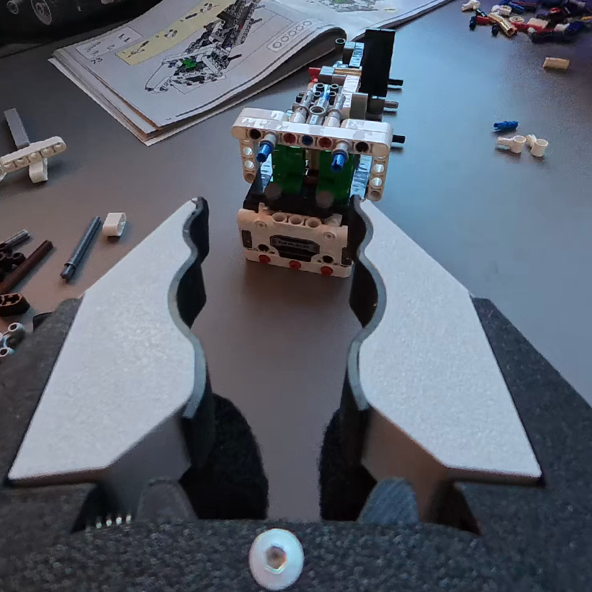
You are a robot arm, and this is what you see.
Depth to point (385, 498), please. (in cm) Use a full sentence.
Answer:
Point (385, 498) is at a depth of 6 cm.
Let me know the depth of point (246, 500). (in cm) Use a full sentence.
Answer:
Seen from the camera, point (246, 500) lies at a depth of 17 cm.
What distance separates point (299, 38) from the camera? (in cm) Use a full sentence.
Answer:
The image puts point (299, 38) at a depth of 33 cm.
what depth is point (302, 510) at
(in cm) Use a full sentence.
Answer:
From the viewpoint of this photo, point (302, 510) is 16 cm away.
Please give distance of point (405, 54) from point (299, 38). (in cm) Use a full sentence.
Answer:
The straight-line distance between point (405, 54) and point (299, 38) is 9 cm.
